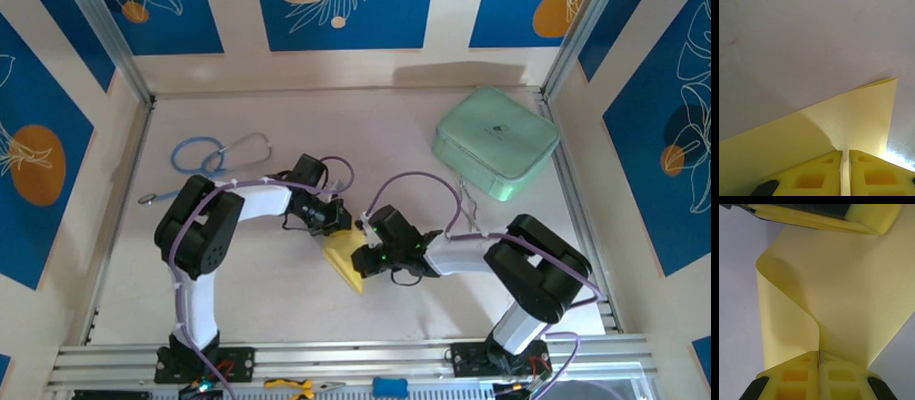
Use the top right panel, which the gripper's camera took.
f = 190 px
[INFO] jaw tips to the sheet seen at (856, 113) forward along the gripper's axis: 0.3 in.
